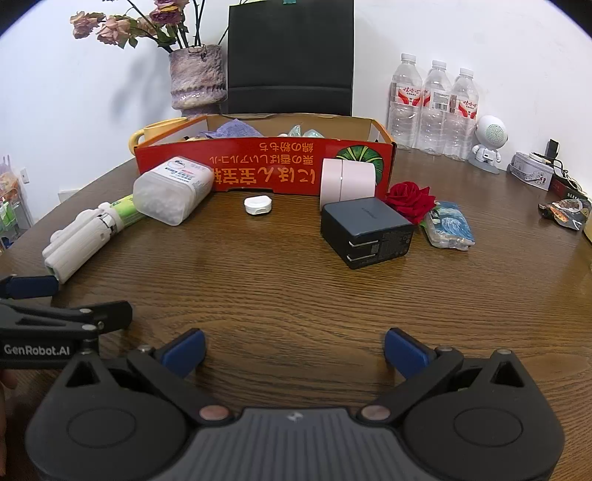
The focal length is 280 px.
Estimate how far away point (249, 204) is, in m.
0.266
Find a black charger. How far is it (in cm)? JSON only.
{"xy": [365, 231], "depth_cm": 19.0}
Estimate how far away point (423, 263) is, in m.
0.211
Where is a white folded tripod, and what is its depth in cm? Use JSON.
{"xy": [80, 241], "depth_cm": 19.7}
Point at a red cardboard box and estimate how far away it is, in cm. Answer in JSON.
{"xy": [265, 165], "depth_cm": 28.9}
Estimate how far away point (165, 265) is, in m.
0.207
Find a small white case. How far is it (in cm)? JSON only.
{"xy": [258, 204], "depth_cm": 26.5}
